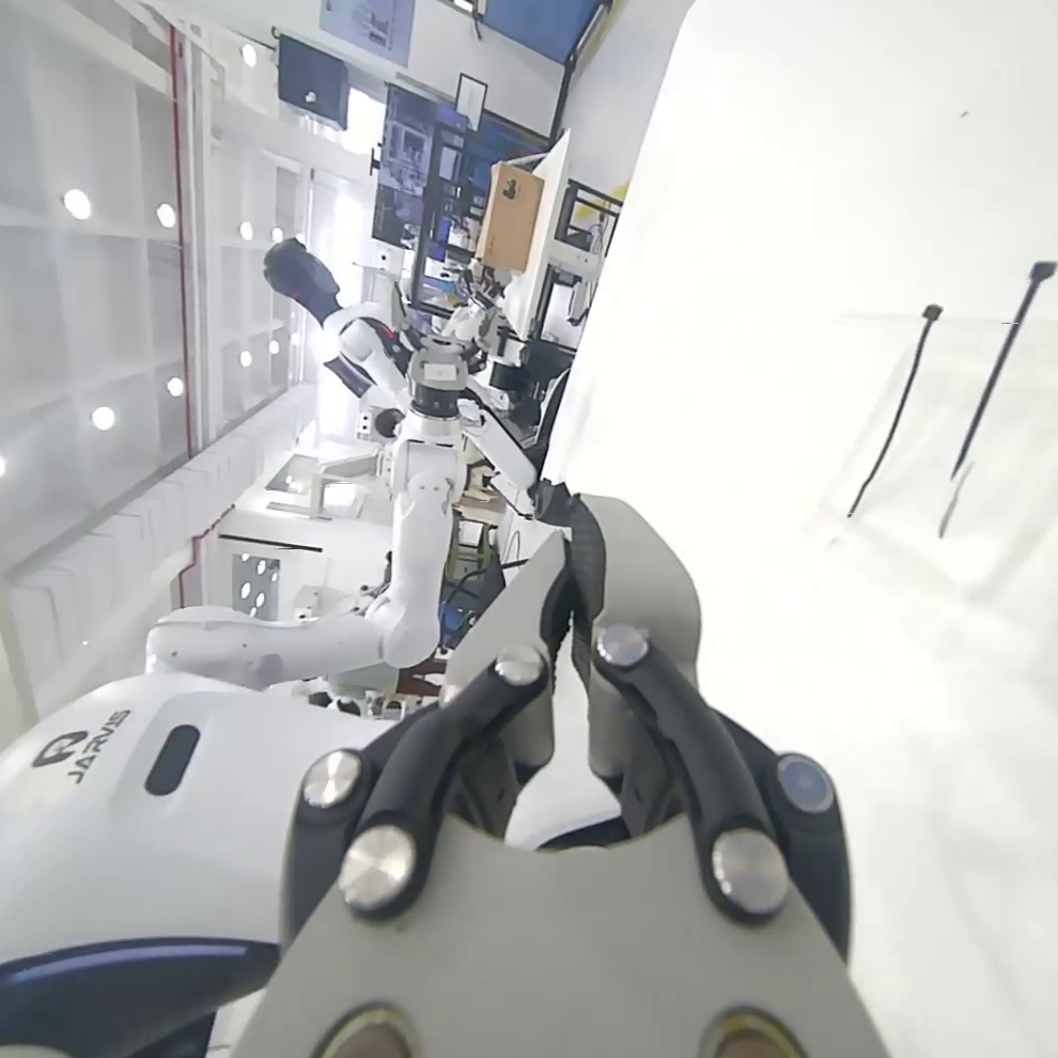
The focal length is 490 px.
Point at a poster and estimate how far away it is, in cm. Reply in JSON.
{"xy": [372, 36], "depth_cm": 378.6}
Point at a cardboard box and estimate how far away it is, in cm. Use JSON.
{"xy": [514, 189], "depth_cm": 152.2}
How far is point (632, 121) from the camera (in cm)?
241.3
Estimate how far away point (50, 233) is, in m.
3.354
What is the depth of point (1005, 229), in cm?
19.7
